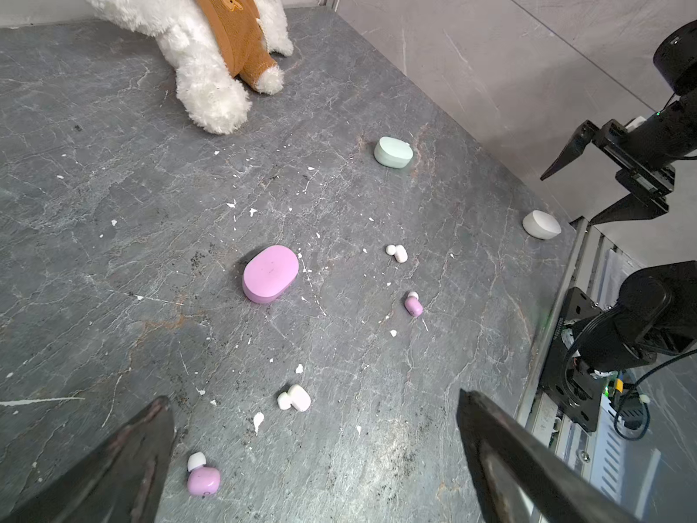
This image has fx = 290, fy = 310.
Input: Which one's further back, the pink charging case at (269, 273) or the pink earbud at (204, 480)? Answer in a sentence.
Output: The pink charging case is further.
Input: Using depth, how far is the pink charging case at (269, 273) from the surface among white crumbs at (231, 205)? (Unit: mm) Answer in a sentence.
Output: The distance is about 101 millimeters.
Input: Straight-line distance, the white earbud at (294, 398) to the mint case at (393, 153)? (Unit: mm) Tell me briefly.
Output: Straight line: 346 millimeters.
